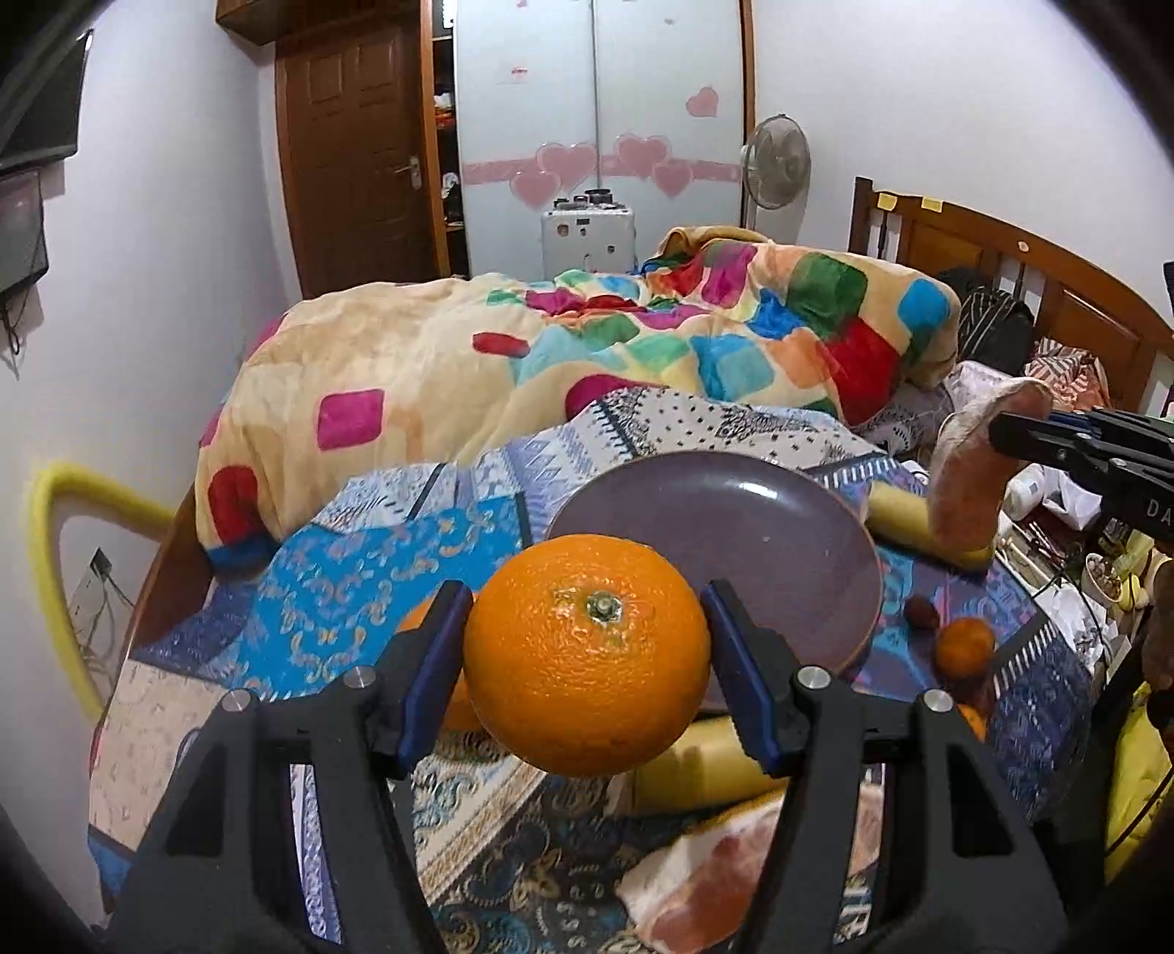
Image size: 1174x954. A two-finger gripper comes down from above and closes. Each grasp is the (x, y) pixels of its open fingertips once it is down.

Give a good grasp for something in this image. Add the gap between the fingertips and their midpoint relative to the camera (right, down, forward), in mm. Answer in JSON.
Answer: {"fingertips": [[902, 638], [933, 592]], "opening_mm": 50, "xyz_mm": [195, 83, 205]}

